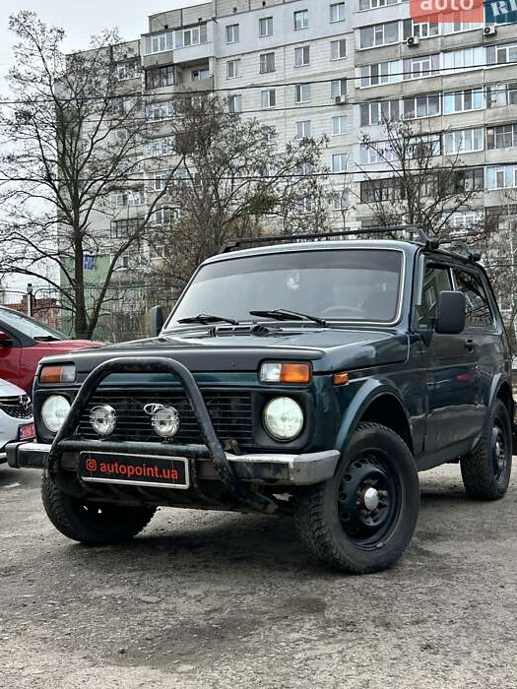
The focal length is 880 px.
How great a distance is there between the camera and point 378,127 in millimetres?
52989

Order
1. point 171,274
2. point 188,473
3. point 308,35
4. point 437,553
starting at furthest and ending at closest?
point 308,35 → point 171,274 → point 437,553 → point 188,473

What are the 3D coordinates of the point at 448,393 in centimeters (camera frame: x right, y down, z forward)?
(130, 33, 604)

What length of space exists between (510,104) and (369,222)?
445 inches

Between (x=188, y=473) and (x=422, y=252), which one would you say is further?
(x=422, y=252)

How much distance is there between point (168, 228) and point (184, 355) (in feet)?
91.1

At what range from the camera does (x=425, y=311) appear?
582 centimetres

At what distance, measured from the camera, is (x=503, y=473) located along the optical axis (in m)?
7.43

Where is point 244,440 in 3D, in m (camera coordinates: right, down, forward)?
(-0.07, 0.47, 4.33)

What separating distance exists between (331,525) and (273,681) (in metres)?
1.25

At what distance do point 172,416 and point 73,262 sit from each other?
2987cm

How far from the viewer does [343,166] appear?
58775mm

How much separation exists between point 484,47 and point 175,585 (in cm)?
5228

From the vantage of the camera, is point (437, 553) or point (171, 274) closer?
point (437, 553)

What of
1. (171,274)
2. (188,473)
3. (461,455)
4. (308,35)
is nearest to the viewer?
(188,473)

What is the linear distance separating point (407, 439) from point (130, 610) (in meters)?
1.99

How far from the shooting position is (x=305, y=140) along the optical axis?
3390 centimetres

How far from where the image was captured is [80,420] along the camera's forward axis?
471cm

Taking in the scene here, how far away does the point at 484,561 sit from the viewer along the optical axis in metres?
5.04

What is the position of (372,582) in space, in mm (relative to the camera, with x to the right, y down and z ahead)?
(593, 1234, 4542)

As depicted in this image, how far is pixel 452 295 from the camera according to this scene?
18.3ft

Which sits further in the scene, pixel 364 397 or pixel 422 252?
pixel 422 252

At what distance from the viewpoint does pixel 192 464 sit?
4.27 meters
